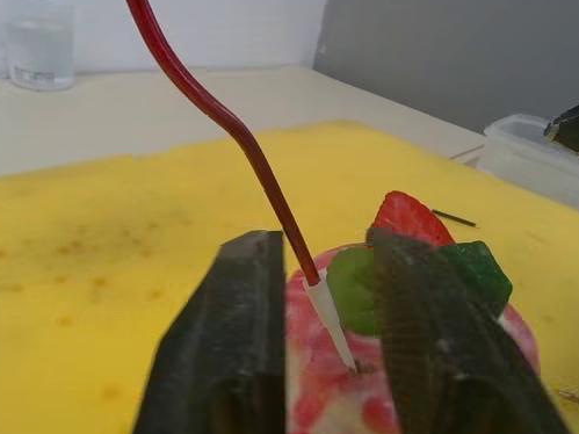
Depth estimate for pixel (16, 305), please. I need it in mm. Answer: 198
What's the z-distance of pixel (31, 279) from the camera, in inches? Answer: 8.5
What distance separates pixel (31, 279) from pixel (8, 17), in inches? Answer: 15.2
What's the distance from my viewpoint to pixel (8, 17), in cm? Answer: 46.7
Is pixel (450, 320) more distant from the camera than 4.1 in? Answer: no
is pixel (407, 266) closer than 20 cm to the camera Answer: yes
